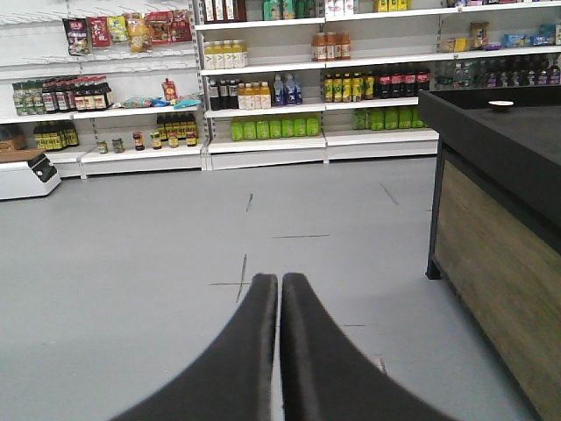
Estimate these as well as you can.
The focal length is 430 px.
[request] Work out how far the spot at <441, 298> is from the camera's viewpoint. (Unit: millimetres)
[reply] Somewhere near 1651 mm.
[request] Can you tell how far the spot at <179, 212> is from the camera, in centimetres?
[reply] The depth is 256.7 cm.
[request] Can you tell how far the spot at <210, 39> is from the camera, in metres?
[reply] I'd say 3.286 m.
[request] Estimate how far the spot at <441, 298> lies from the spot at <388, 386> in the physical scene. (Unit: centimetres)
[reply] About 172.8 cm, straight-line.
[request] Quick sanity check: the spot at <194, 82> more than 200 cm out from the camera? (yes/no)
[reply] Yes.
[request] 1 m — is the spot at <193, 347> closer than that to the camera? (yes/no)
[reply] No.
